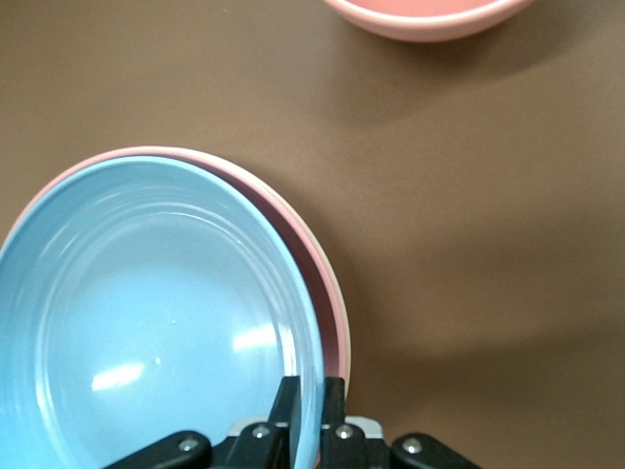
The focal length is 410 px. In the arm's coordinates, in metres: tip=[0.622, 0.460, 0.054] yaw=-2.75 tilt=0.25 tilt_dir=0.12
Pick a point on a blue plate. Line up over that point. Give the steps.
Blue plate: at (148, 328)
Spot straight below the gripper: (313, 403)
Gap right in the picture ≈ -0.069 m
Gap up in the picture ≈ 0.029 m
Picture right, in the arm's axes = (cos(yaw), sin(yaw)) = (cos(-2.75), sin(-2.75)) = (-0.924, -0.382)
Picture up, in the arm's axes = (-sin(yaw), cos(yaw)) = (0.382, -0.924)
Move = gap right × picture right + gap up × picture up = -0.069 × (-0.924, -0.382) + 0.029 × (0.382, -0.924) = (0.075, 0.000) m
New position = tip + move = (0.622, 0.460) + (0.075, 0.000) = (0.697, 0.460) m
Distance to move = √(0.075² + 0.000²) = 0.075 m
Lined up before the move (within 0.02 m)? 0.075 ≥ 0.02, so no
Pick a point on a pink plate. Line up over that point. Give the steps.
Pink plate: at (321, 286)
Spot straight below the gripper: (313, 403)
Gap right in the picture ≈ 0.006 m
Gap up in the picture ≈ 0.047 m
Picture right, in the arm's axes = (cos(yaw), sin(yaw)) = (cos(-2.75), sin(-2.75)) = (-0.924, -0.382)
Picture up, in the arm's axes = (-sin(yaw), cos(yaw)) = (0.382, -0.924)
Move = gap right × picture right + gap up × picture up = 0.006 × (-0.924, -0.382) + 0.047 × (0.382, -0.924) = (0.012, -0.046) m
New position = tip + move = (0.622, 0.460) + (0.012, -0.046) = (0.634, 0.414) m
Distance to move = √(0.012² + (-0.046)²) = 0.048 m
Lined up before the move (within 0.02 m)? 0.048 ≥ 0.02, so no
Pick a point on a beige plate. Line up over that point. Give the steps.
Beige plate: at (344, 346)
Spot straight below the gripper: (313, 403)
Gap right in the picture ≈ 0.013 m
Gap up in the picture ≈ 0.023 m
Picture right, in the arm's axes = (cos(yaw), sin(yaw)) = (cos(-2.75), sin(-2.75)) = (-0.924, -0.382)
Picture up, in the arm's axes = (-sin(yaw), cos(yaw)) = (0.382, -0.924)
Move = gap right × picture right + gap up × picture up = 0.013 × (-0.924, -0.382) + 0.023 × (0.382, -0.924) = (-0.003, -0.026) m
New position = tip + move = (0.622, 0.460) + (-0.003, -0.026) = (0.619, 0.434) m
Distance to move = √((-0.003)² + (-0.026)²) = 0.026 m
Lined up before the move (within 0.02 m)? 0.026 ≥ 0.02, so no
